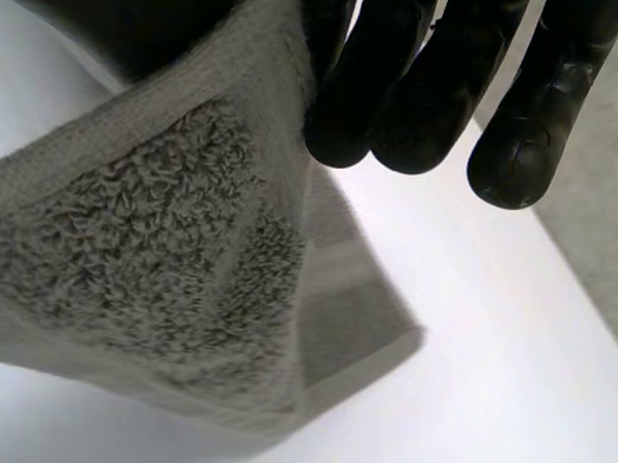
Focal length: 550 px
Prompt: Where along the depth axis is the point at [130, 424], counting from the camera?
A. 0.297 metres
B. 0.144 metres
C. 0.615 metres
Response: A

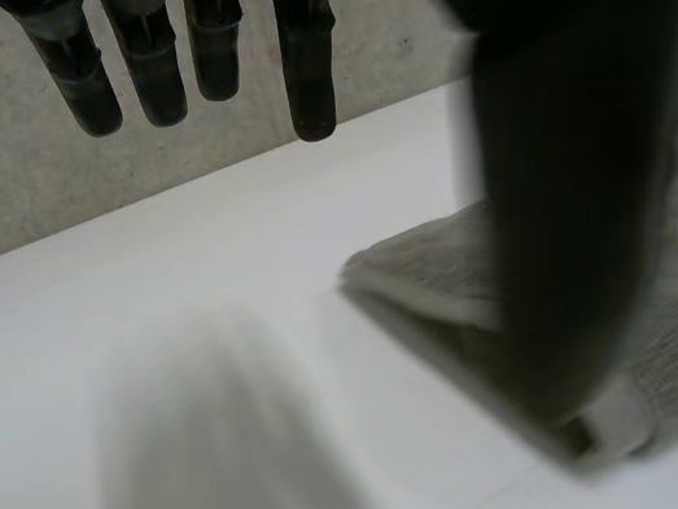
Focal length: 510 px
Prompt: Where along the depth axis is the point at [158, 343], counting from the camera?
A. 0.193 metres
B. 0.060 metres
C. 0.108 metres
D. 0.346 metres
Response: D

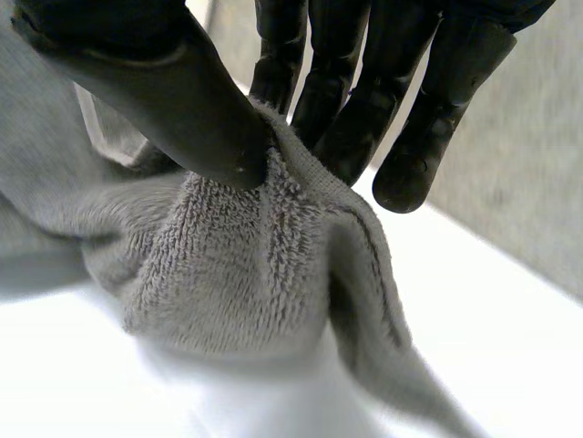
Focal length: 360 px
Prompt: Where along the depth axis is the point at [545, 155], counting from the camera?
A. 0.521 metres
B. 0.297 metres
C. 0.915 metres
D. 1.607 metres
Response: A

